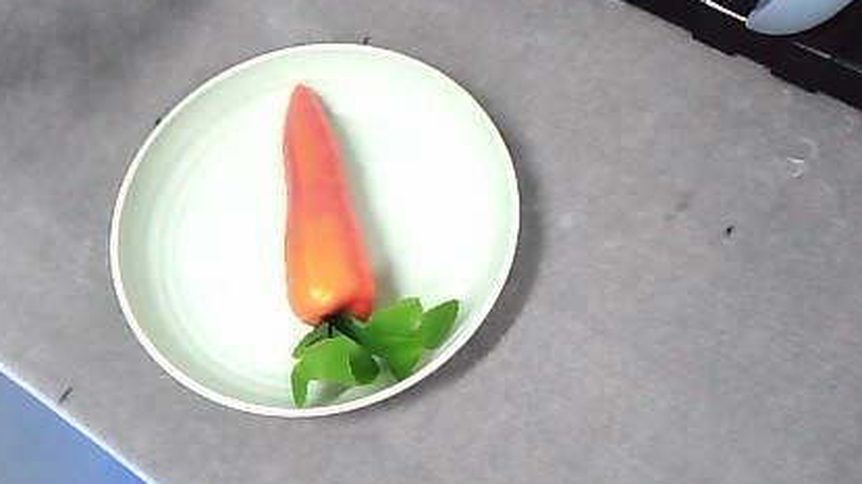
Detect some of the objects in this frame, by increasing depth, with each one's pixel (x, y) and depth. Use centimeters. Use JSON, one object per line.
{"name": "orange toy carrot", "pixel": [331, 283], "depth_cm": 41.9}
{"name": "light green plate", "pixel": [198, 227], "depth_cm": 48.1}

